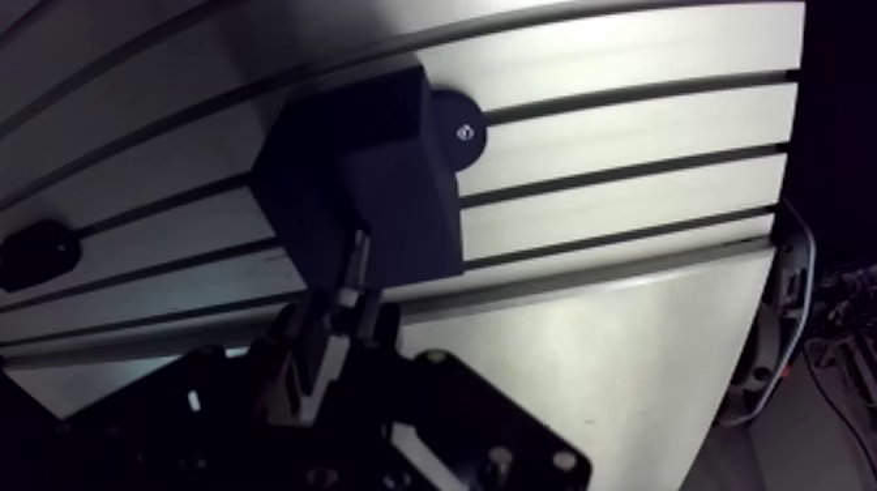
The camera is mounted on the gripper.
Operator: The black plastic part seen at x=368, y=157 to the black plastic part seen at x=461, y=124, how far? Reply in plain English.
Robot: The estimated distance from the black plastic part seen at x=461, y=124 to the black plastic part seen at x=368, y=157 is 7.1 centimetres.
